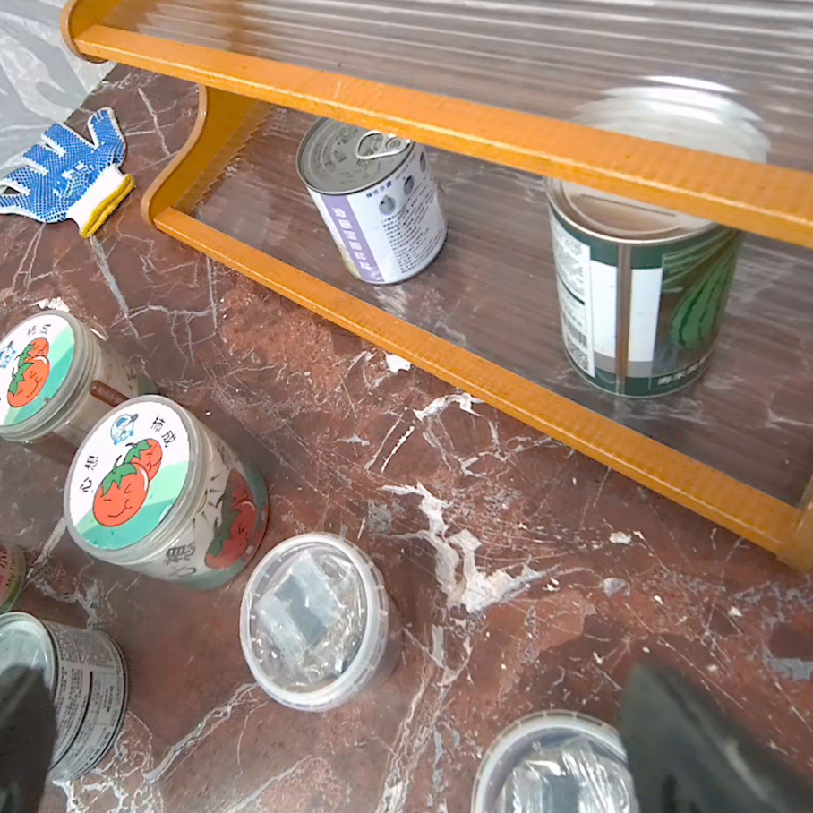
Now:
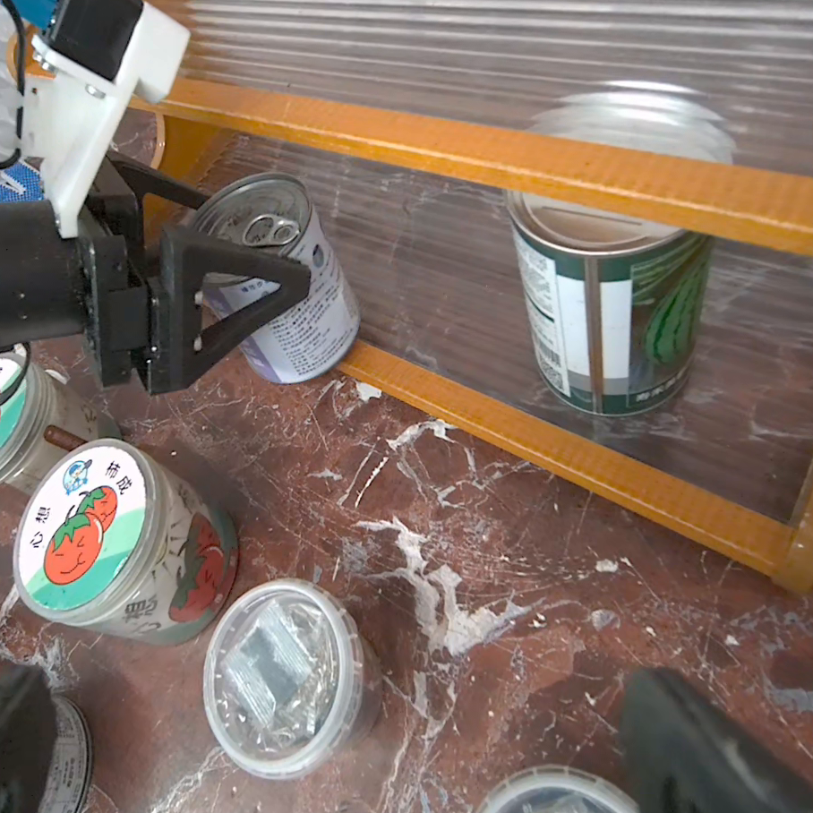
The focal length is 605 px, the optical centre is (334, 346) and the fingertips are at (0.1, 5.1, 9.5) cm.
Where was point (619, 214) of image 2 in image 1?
[654, 206]
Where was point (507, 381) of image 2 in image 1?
[533, 360]
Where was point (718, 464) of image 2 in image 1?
[733, 448]
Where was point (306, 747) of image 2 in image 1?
[334, 683]
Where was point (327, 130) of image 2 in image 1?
[376, 111]
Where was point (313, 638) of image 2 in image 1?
[343, 587]
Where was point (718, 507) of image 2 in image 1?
[730, 488]
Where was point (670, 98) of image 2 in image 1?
[709, 95]
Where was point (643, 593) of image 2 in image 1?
[653, 564]
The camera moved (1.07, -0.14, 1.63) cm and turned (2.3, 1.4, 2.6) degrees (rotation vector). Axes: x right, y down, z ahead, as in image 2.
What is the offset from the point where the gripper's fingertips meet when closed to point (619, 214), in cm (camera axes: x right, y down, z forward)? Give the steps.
Same point in image 1: (654, 206)
Lens distortion: small
Without the rotation = (654, 206) rotated by (-2.3, -1.4, -2.6) degrees = (627, 219)
Shift in x = 627 − 619 = 8 px, too small to triangulate
Estimated depth ≈ 21.0 cm
Right of the camera ≈ 9.9 cm
Down from the camera ≈ -4.3 cm
From the fingertips = (right, down, depth) − fingertips = (9.9, -4.3, 21.0) − (0.1, 5.1, 9.5) = (9.8, -9.4, 11.5) cm
Between the fingers? no
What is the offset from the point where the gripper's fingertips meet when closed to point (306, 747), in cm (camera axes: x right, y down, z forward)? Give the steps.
Same point in image 1: (334, 683)
Lens distortion: small, but non-square pixels can throw off triangulation
Estimated depth ≈ 23.0 cm
Right of the camera ≈ -1.1 cm
Down from the camera ≈ 14.2 cm
From the fingertips = (right, down, depth) − fingertips = (-1.1, 14.2, 23.0) − (0.1, 5.1, 9.5) = (-1.2, 9.1, 13.5) cm
Between the fingers? no
